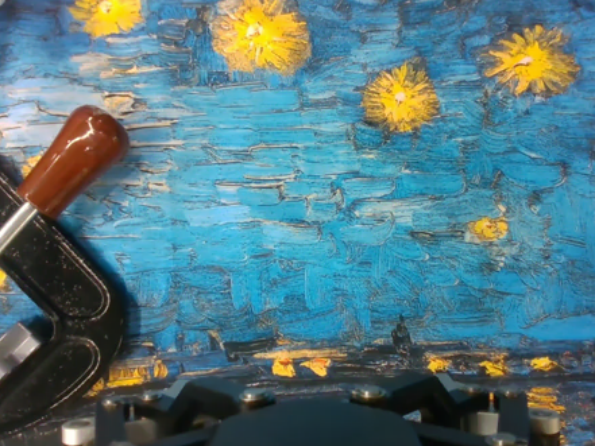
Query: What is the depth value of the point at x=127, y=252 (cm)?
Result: 42.3 centimetres.
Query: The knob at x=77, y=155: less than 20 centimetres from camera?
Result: No.
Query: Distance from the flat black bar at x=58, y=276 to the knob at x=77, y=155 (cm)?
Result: 8.6 centimetres.
